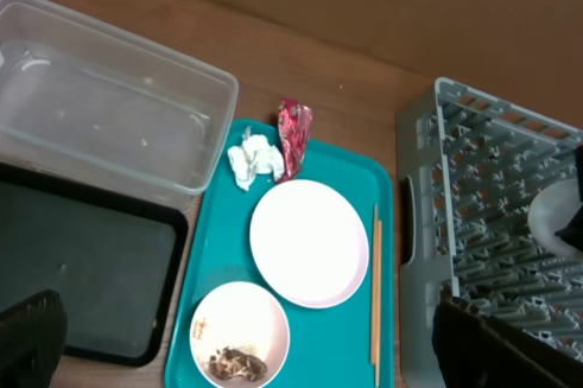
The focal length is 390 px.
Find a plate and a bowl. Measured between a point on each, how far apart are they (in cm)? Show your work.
Plate: at (310, 243), depth: about 57.0 cm
Bowl: at (239, 323), depth: about 48.2 cm
Difference in the image plane: about 13.2 cm
Depth difference = 57.0 - 48.2 = 8.8 cm
Distance = sqrt(difference in the image plane^2 + depth difference^2) = sqrt(13.2^2 + 8.8^2) = 15.9 cm
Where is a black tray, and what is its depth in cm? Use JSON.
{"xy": [54, 234], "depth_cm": 46.8}
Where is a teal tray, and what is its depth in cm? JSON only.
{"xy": [328, 356], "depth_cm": 51.5}
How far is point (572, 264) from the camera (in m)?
0.664
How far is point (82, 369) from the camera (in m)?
0.422
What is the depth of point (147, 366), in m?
0.443
